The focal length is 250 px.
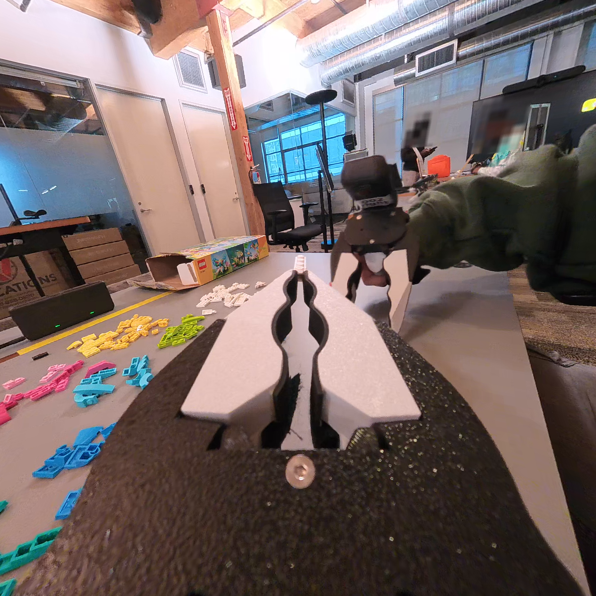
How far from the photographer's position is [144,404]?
2.59 inches

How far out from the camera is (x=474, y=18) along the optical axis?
3.460m

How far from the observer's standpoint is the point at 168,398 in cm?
6.7

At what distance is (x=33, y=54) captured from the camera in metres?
2.622

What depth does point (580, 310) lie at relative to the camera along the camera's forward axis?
1.450 meters

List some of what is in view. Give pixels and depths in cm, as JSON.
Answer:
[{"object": "green sleeve", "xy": [499, 222], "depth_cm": 28.8}, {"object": "grey table", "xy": [451, 338], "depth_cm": 26.4}, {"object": "long white lego plate", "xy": [300, 264], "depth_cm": 14.4}, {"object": "open lego box", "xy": [209, 261], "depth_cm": 57.2}]

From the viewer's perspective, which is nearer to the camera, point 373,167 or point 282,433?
point 282,433

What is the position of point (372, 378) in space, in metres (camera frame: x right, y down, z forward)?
(0.022, 0.024, 0.073)

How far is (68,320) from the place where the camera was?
1.427 feet

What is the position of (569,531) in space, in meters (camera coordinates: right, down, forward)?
(0.127, 0.110, 0.117)

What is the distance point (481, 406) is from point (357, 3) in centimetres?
619.6

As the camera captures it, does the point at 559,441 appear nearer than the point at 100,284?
Yes

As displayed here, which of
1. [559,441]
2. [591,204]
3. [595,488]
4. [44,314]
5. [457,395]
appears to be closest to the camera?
[457,395]

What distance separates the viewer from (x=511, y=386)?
197 mm

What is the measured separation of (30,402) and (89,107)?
173.25 inches

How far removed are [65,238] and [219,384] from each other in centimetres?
422.6

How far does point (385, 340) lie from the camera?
8.7cm

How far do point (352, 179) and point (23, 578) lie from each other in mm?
345
